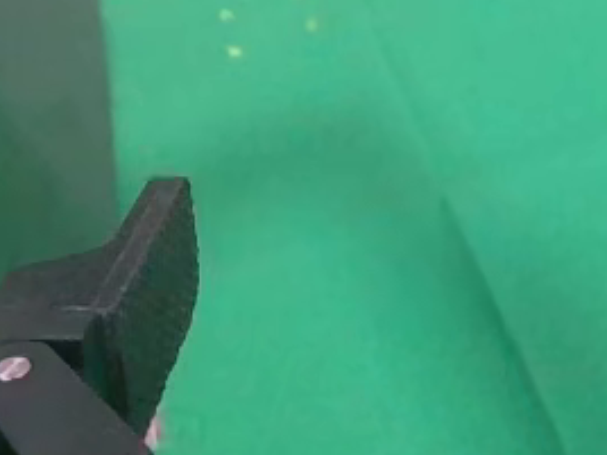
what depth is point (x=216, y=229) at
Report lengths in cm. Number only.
84.4
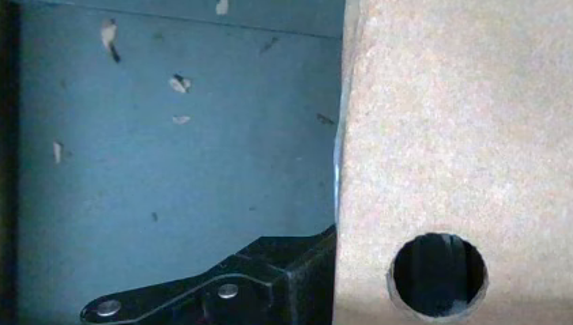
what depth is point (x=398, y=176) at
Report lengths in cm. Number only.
11.8
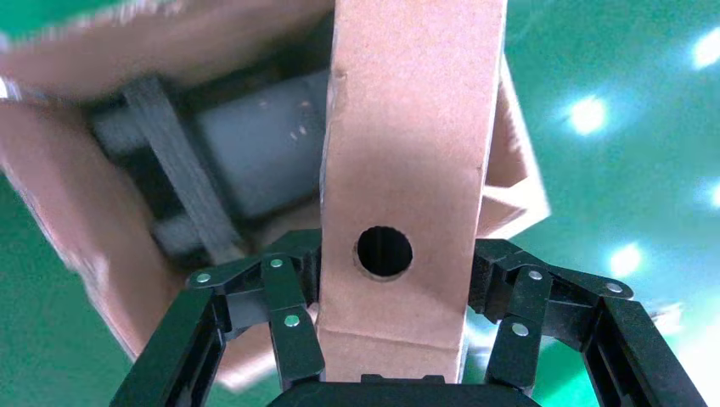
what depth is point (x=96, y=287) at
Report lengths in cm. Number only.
32.2
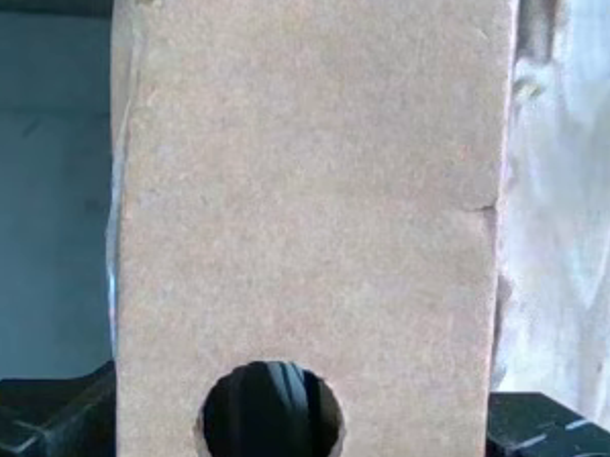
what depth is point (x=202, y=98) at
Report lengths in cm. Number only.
11.8
